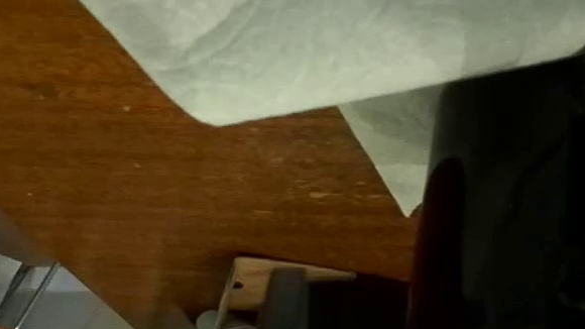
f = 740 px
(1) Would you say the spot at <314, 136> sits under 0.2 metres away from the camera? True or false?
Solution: false
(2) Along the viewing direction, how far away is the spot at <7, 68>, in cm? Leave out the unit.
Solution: 28.2
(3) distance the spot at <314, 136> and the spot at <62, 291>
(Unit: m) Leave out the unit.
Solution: 2.058
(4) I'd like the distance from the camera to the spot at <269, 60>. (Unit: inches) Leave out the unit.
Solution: 10.0
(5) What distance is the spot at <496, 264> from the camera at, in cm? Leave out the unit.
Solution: 19.2
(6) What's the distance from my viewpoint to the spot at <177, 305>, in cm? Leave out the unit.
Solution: 47.9
